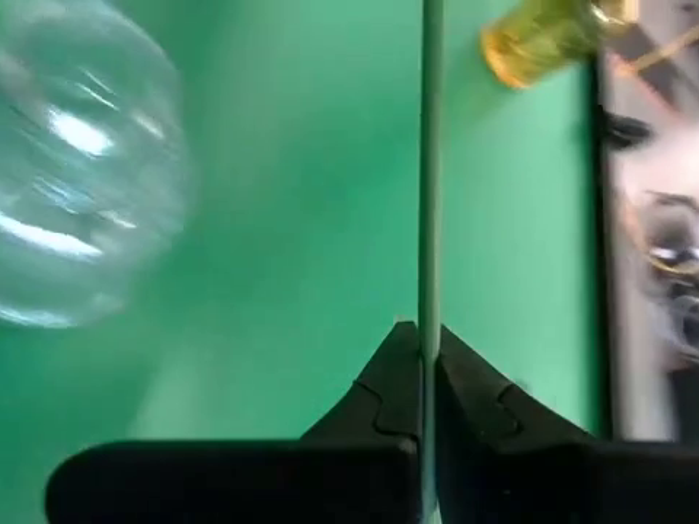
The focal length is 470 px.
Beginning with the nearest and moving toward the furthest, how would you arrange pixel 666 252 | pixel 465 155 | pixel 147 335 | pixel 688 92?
pixel 147 335, pixel 465 155, pixel 666 252, pixel 688 92

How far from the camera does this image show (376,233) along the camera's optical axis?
0.292m

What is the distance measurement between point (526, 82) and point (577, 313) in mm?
209

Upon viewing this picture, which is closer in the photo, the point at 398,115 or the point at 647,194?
the point at 398,115

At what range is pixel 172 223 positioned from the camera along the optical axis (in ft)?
0.728

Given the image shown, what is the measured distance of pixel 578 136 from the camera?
485 millimetres

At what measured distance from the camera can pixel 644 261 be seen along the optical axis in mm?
2344

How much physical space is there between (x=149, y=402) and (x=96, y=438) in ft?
0.073

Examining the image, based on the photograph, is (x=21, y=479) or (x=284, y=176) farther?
(x=284, y=176)

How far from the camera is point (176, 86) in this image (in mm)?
239

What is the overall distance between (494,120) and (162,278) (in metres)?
0.306

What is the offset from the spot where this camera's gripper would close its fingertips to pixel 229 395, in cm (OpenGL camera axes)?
(-7.2, -4.2, -11.1)

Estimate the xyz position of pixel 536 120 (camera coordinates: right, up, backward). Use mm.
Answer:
(178, 135, -439)

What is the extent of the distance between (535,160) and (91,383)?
382 mm

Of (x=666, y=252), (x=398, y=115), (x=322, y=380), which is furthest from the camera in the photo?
(x=666, y=252)

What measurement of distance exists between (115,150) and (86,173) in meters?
0.017

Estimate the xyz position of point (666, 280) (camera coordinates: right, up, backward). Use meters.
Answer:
(1.710, -0.098, -2.431)

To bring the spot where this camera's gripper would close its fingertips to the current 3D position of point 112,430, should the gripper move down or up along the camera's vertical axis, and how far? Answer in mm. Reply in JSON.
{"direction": "down", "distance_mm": 47}

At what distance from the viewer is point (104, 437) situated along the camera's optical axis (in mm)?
188

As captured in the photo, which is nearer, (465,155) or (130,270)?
(130,270)

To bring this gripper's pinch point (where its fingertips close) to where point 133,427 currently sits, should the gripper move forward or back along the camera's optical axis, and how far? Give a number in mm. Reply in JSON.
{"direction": "forward", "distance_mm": 86}

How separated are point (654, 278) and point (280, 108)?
2.672 m

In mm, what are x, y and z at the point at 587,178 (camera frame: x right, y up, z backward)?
(246, 87, -473)

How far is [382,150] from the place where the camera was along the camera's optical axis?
0.311 m

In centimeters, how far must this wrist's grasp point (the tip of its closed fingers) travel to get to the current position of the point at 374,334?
16.7

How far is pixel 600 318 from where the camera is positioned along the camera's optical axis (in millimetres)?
415

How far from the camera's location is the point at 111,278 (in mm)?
202
